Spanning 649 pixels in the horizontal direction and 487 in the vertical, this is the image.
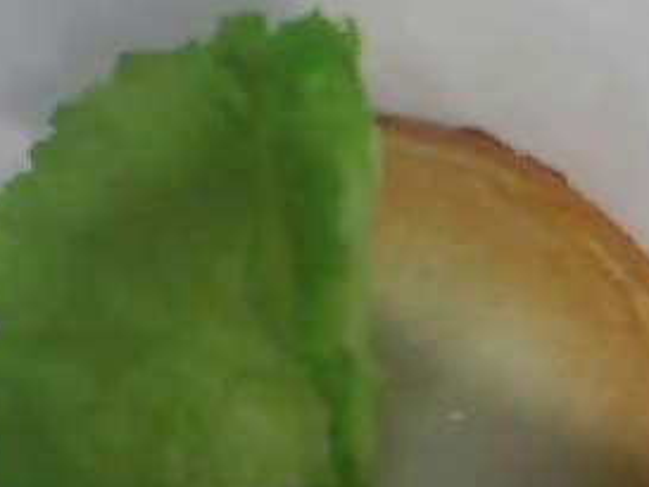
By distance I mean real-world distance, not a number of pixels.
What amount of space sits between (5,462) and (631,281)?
0.08 m

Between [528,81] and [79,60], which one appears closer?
[528,81]

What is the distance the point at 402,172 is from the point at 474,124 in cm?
1.6

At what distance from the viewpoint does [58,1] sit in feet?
0.57

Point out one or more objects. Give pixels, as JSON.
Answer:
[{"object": "lettuce", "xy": [181, 333]}]

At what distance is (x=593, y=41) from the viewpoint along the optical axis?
0.479ft

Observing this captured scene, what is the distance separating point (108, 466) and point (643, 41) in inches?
3.28

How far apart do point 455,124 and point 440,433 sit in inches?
1.61

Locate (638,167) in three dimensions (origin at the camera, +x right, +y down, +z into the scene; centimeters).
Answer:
(3.9, -1.0, 14.6)

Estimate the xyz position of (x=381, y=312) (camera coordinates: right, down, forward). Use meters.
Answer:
(0.007, 0.009, 0.144)

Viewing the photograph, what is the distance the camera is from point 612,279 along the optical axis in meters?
0.14

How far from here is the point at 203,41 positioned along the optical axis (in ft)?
0.54

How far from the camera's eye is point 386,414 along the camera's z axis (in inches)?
5.71

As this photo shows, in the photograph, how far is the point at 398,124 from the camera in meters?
0.15

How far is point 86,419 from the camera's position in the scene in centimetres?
14.2

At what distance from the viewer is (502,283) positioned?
0.14m
